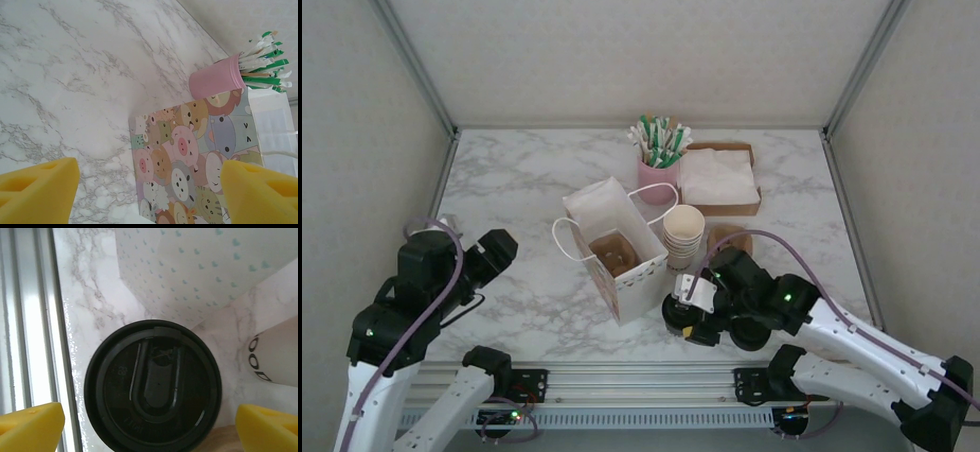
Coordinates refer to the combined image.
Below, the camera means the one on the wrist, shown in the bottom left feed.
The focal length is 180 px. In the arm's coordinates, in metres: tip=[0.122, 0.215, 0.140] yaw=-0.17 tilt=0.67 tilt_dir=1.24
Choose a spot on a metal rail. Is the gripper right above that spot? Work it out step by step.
Metal rail: at (27, 321)
Where the gripper would land: (147, 408)
Error right in the image ≈ -0.135 m
Error up in the image ≈ 0.085 m
Image right, in the arm's axes = (cos(yaw), sin(yaw)) = (cos(-0.17), sin(-0.17)) = (0.986, -0.169)
Image up, in the arm's axes = (-sin(yaw), cos(yaw)) = (0.169, 0.986)
Move = error right × image right + error up × image up = -0.135 × (0.986, -0.169) + 0.085 × (0.169, 0.986) = (-0.119, 0.107) m
Goal = tip + move = (0.122, 0.215) + (-0.119, 0.107) = (0.003, 0.322) m
Length of the move = √((-0.119)² + 0.107²) = 0.160 m
Lined up (within 0.02 m)? 0.160 ≥ 0.02, so no
